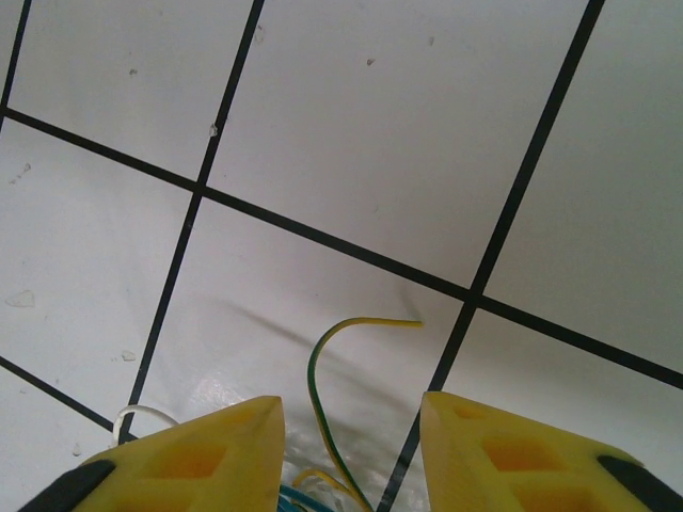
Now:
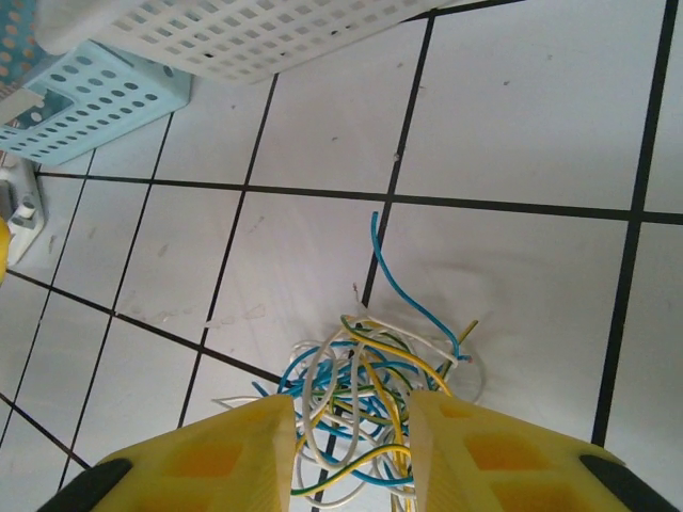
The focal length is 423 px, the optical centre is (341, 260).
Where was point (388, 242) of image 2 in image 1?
[193, 251]
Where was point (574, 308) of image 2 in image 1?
[387, 386]
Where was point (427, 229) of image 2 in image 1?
[241, 247]
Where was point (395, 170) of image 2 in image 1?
[210, 149]
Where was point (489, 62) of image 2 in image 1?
[355, 18]
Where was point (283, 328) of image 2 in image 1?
[58, 328]
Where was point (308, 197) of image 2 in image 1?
[94, 155]
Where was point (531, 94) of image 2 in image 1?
[398, 91]
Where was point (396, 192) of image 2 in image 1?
[209, 183]
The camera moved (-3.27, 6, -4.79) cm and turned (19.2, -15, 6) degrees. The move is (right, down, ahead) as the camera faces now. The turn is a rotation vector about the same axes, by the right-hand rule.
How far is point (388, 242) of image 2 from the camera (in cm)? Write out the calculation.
Same point in image 1: (193, 251)
Lens distortion: small
With the camera's turn undone = (193, 251) rotated by (-19.2, 15, -6) degrees = (313, 404)
Parallax in y = 404 - 242 = 162 px
Pixels from centre = 404 - 260 = 144 px
Depth = (focal length × move down - pixels from centre × move ahead) / parallax = (423 × 6 - 144 × (-4.79)) / 162 = (2538 - (-689.76)) / 162 = 3227.76 / 162 = 19.9 cm
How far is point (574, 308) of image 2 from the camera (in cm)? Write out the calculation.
Same point in image 1: (387, 386)
Lens distortion: small
With the camera's turn undone = (387, 386) rotated by (-19.2, 15, -6) degrees = (553, 570)
Parallax in y = 570 - 308 = 262 px
Pixels from centre = 570 - 260 = 310 px
Depth = (focal length × move down - pixels from centre × move ahead) / parallax = (423 × 6 - 310 × (-4.79)) / 262 = (2538 - (-1484.9)) / 262 = 4022.9 / 262 = 15.4 cm
